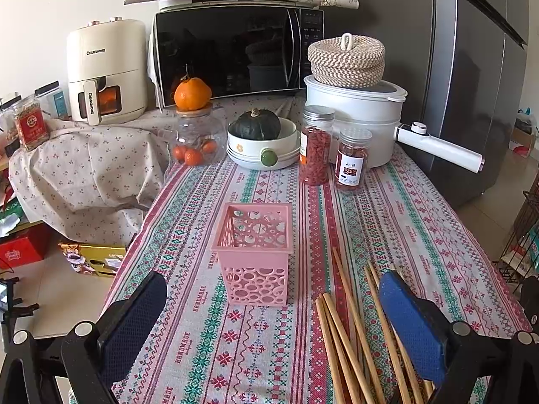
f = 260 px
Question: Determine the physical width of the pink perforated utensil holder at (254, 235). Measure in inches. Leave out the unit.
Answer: 2.7

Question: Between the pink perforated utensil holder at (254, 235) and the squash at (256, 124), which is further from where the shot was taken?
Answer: squash

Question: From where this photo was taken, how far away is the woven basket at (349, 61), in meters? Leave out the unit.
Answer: 0.418

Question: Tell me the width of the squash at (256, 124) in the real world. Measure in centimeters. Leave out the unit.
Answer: 10.5

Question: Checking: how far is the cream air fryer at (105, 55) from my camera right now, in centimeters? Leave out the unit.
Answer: 48.8

